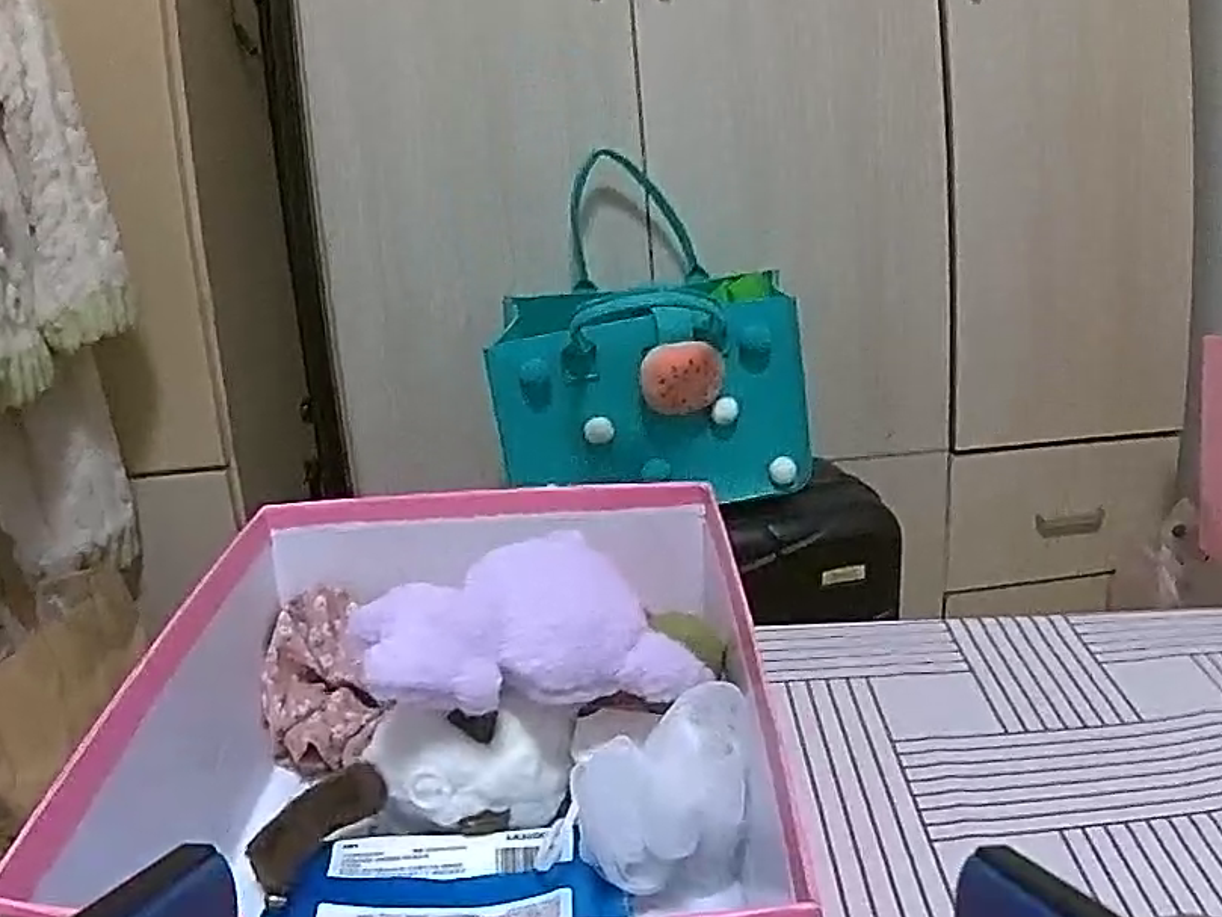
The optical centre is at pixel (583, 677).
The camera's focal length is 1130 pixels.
Q: Can you work out the 3D position of the lilac plush toy relative to the camera? Please use x right, y down, z forward and give the numbers in inches.
A: -0.5, 0.3, 15.2
